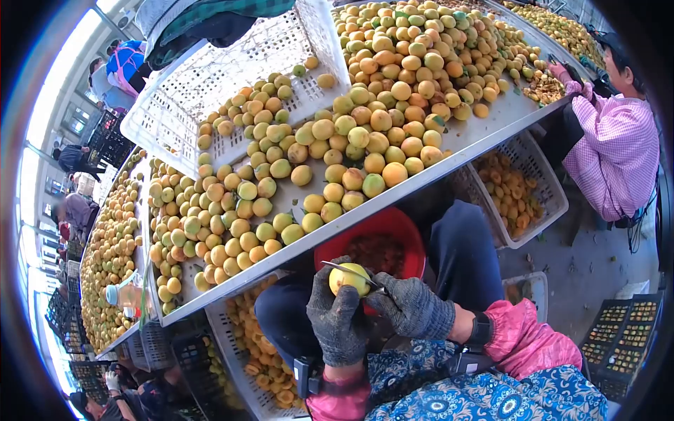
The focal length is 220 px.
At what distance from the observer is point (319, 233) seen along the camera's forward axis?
39.7 cm

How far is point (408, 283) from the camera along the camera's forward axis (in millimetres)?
246

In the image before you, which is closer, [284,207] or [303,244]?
[303,244]

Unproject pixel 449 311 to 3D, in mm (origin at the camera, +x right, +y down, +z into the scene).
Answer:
(138, 115, 247)

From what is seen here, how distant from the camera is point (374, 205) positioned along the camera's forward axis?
391 millimetres

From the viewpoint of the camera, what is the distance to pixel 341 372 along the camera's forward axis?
0.247m

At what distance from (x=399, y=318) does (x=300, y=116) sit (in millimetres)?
535

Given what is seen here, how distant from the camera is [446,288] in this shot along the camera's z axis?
1.144 ft

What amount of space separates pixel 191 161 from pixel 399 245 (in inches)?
29.70

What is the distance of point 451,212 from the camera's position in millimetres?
360

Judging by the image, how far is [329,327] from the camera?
0.751 feet

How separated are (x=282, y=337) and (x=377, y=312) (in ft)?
0.682

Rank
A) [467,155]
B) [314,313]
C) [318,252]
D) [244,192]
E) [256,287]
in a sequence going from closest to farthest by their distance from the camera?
[314,313] < [467,155] < [244,192] < [318,252] < [256,287]

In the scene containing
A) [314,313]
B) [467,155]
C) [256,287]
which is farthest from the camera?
[256,287]

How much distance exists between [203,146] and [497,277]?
85.6 centimetres

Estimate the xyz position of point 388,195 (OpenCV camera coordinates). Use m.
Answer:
(0.079, -0.053, 0.391)

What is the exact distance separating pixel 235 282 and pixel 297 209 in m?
0.218

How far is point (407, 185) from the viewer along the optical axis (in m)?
0.391

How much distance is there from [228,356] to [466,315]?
773 millimetres

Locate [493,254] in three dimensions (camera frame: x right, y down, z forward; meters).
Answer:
(0.262, 0.054, 0.314)

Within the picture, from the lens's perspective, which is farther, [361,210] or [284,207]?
[284,207]

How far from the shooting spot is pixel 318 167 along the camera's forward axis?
50.9cm
